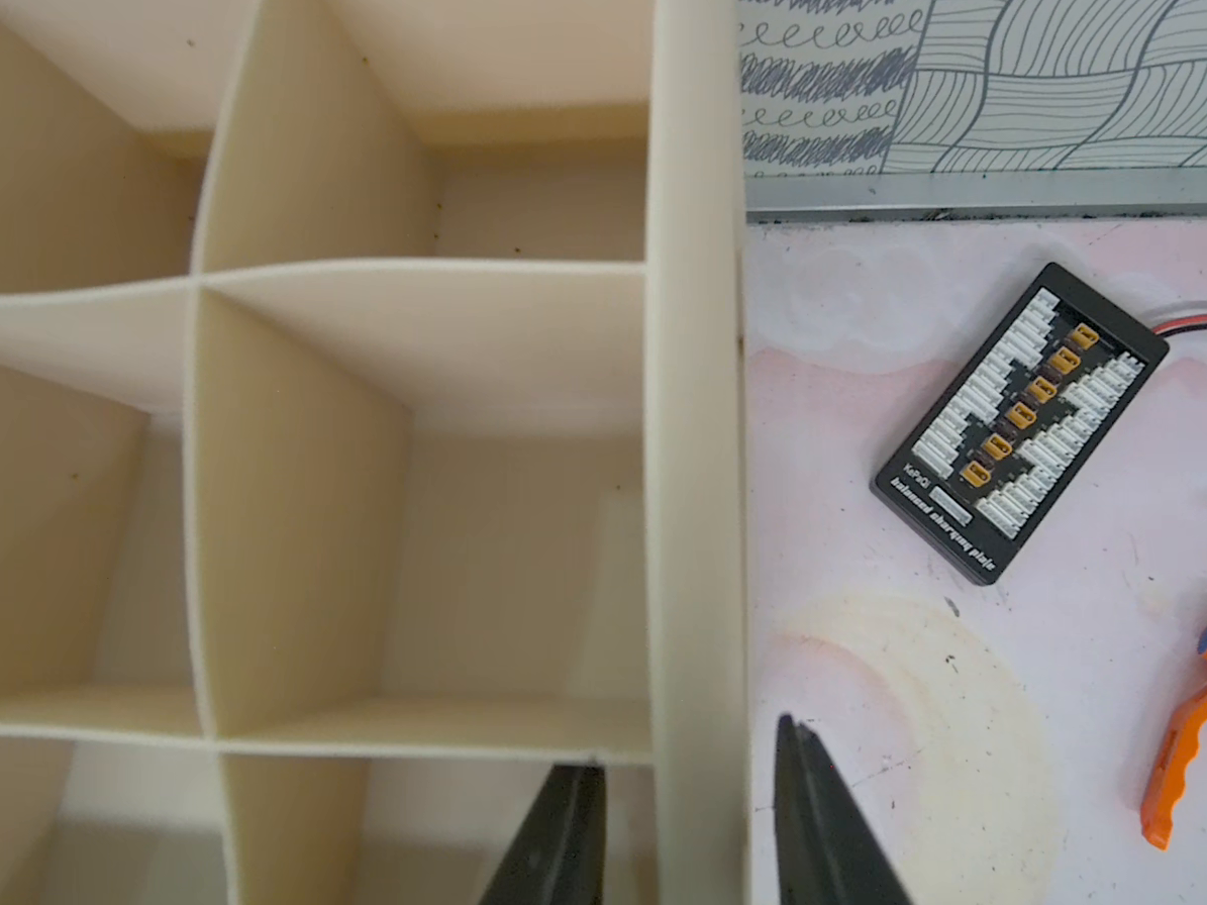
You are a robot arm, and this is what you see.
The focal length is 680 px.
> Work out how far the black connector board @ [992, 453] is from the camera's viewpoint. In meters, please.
Roughly 0.324 m.
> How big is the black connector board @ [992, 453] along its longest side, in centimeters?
Probably 14.3 cm.
